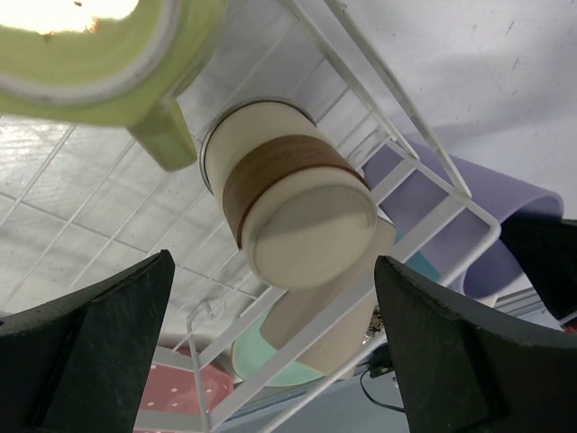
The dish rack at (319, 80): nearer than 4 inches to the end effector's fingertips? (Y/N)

N

